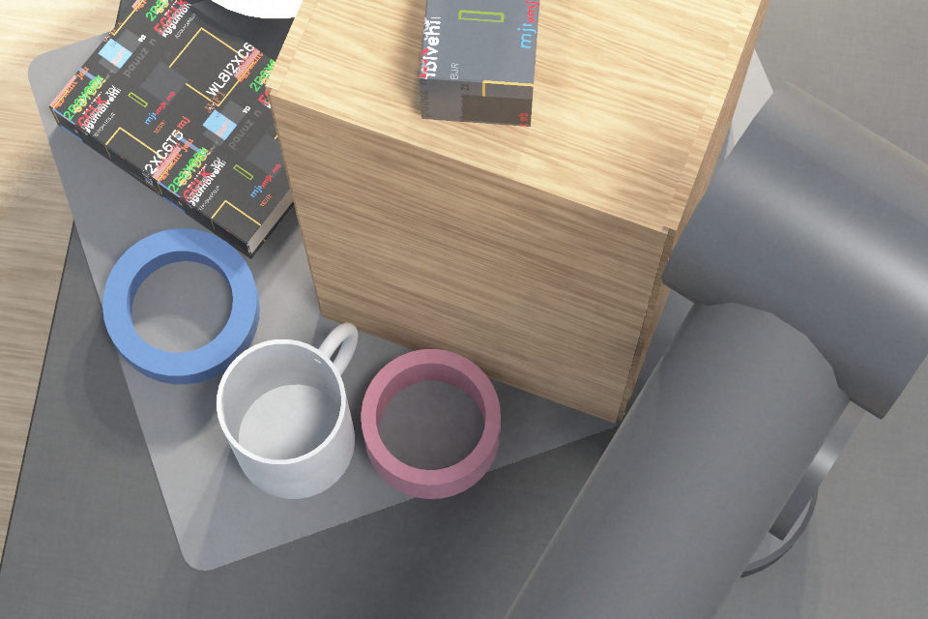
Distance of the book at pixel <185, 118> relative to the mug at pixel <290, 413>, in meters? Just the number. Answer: 0.23
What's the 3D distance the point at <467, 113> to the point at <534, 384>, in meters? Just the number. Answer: 0.41
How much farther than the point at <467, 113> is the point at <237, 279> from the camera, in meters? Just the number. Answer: 0.40
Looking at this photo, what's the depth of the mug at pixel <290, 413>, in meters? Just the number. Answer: 1.49
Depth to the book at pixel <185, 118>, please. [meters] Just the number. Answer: 1.52
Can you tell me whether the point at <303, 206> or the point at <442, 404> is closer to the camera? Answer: point at <303, 206>
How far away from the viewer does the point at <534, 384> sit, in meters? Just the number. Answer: 1.48
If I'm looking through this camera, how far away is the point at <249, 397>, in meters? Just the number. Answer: 1.48
